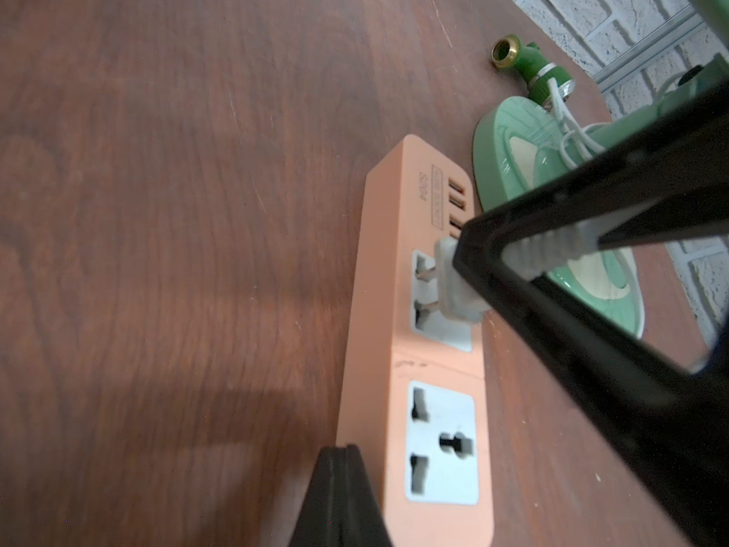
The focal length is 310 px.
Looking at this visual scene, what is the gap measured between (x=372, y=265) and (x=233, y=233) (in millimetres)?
57

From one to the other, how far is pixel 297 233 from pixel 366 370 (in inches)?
2.32

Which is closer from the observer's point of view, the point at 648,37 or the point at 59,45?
the point at 59,45

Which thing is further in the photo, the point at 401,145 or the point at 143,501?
the point at 401,145

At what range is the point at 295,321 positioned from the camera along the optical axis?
0.379 feet

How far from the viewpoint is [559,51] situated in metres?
0.519

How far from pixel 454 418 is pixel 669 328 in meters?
0.441

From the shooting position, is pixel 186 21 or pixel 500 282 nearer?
pixel 500 282

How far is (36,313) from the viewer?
74mm

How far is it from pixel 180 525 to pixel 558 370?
103 millimetres

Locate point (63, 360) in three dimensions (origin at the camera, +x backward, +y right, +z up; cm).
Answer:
(-7.4, -8.0, -2.1)

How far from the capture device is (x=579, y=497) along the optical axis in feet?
0.620

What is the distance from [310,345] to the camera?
0.117 metres

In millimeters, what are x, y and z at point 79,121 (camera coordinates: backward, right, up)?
(-93, -93, 46)

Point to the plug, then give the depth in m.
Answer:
(449,283), 0.111 m

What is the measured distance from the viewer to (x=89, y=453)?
2.85 inches

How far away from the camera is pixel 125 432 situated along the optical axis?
7.8 centimetres

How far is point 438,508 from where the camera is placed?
0.097 metres
